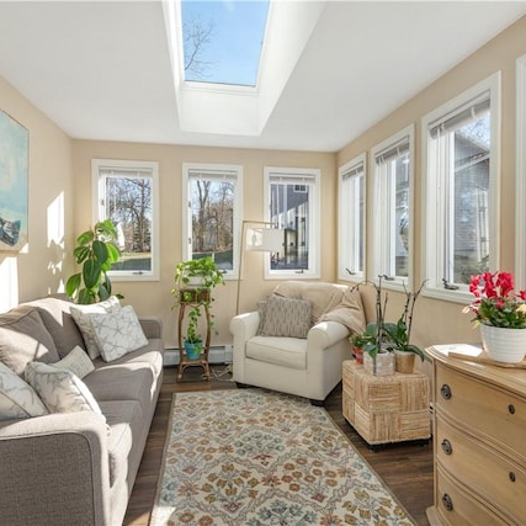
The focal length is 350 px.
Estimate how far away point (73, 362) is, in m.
2.32
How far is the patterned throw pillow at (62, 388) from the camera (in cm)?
148.2
